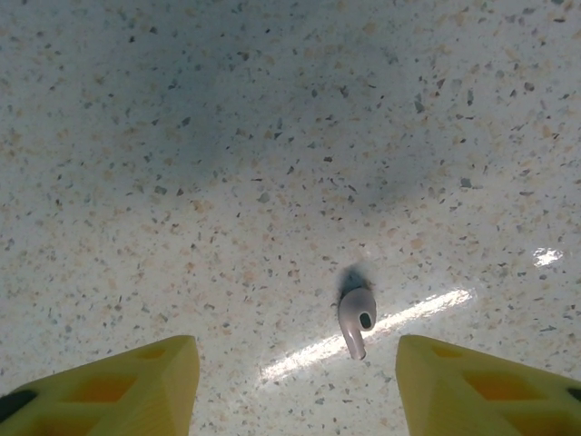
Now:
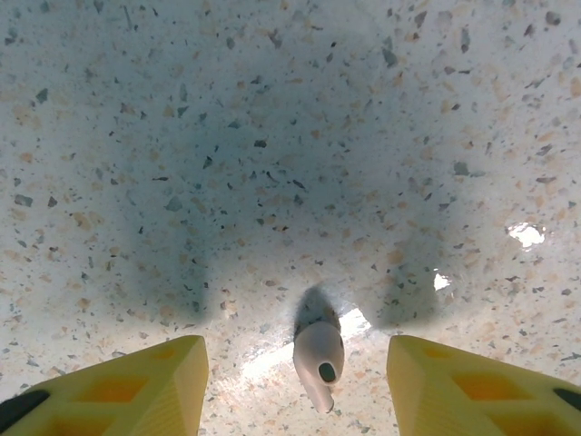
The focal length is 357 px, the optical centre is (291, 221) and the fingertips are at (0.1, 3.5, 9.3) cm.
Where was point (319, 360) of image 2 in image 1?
[359, 310]
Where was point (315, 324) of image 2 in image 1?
[356, 289]
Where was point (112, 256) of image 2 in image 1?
[215, 232]
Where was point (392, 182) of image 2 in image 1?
[417, 189]
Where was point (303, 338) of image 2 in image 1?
[347, 299]
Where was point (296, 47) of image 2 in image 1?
[357, 98]
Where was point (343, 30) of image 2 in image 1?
[389, 88]
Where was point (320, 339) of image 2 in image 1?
[361, 297]
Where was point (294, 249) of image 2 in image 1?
[345, 234]
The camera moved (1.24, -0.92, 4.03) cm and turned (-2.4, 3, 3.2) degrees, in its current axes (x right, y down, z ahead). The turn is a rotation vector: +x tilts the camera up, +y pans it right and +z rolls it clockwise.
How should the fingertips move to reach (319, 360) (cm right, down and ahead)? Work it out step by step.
In image 1: (359, 310)
Lens distortion: small
With the camera's turn undone = (359, 310) rotated by (2.4, -3, -3.2) degrees = (344, 290)
Disparity in y = 290 - 360 = -70 px
Pixels from centre = 290 - 221 = 69 px
Depth = (focal length · move down - pixels from centre · move ahead) / disparity = (357 · (-0.92) - 69 · 4.03) / (-70) = (-328.44 - 278.07) / (-70) = -606.51 / (-70) = 8.7 cm
Right of the camera = (x - centre x) · depth / focal length = (319 - 291) · 8.7 / 357 = 0.7 cm
Down from the camera = (y - centre y) · depth / focal length = (360 - 221) · 8.7 / 357 = 3.4 cm
From the fingertips = (right, down, depth) - fingertips = (0.7, 3.4, 8.7) - (0.1, 3.5, 9.3) = (0.6, -0.1, -0.6) cm
Between the fingers? yes
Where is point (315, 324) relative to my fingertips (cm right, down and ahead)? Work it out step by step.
In image 1: (356, 289)
Lens distortion: small
With the camera's turn undone = (356, 289) rotated by (2.4, -3, -3.2) degrees = (340, 270)
Disparity in y = 270 - 324 = -54 px
Pixels from centre = 270 - 221 = 49 px
Depth = (focal length · move down - pixels from centre · move ahead) / disparity = (357 · (-0.92) - 49 · 4.03) / (-54) = (-328.44 - 197.47) / (-54) = -525.91 / (-54) = 9.7 cm
Right of the camera = (x - centre x) · depth / focal length = (315 - 291) · 9.7 / 357 = 0.7 cm
Down from the camera = (y - centre y) · depth / focal length = (324 - 221) · 9.7 / 357 = 2.8 cm
From the fingertips = (right, down, depth) - fingertips = (0.7, 2.8, 9.7) - (0.1, 3.5, 9.3) = (0.6, -0.7, 0.4) cm
Between the fingers? maybe
